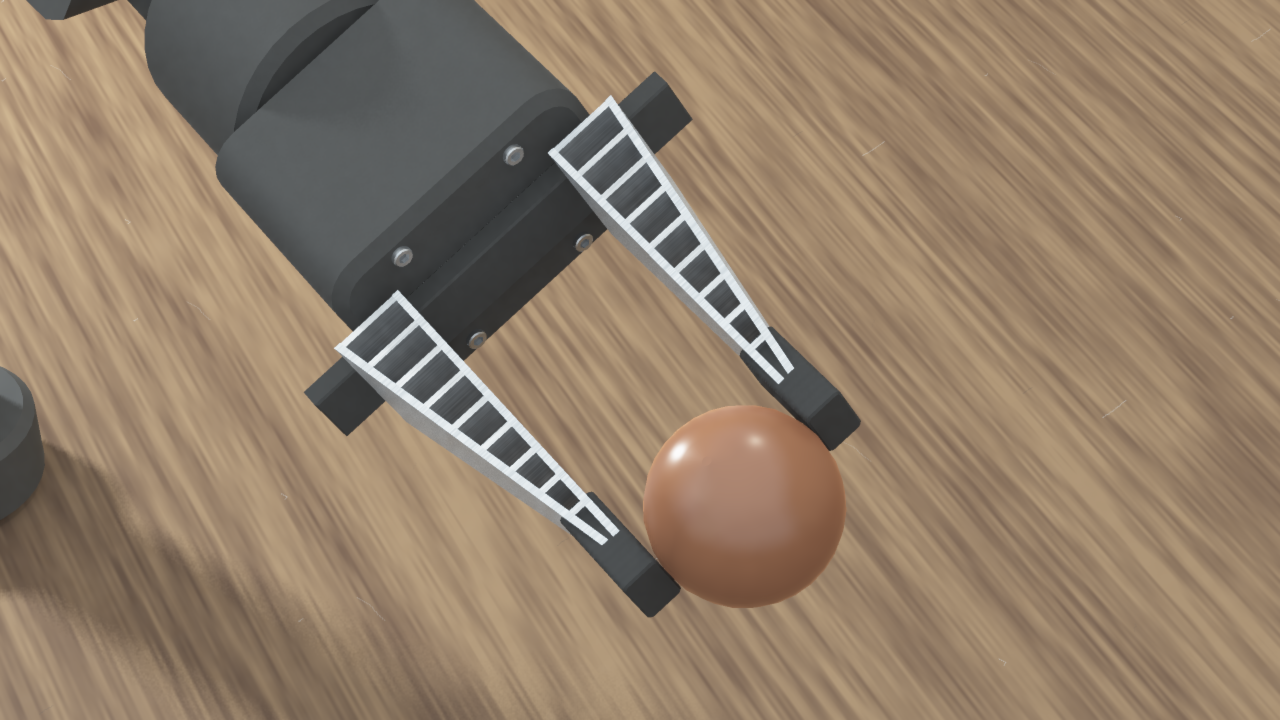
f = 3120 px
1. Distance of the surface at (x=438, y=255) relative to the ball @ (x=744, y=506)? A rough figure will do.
I'd say 11 cm.
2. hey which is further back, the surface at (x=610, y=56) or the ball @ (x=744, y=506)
The surface at (x=610, y=56) is more distant.
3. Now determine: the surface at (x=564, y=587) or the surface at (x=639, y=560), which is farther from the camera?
The surface at (x=564, y=587) is the more distant one.
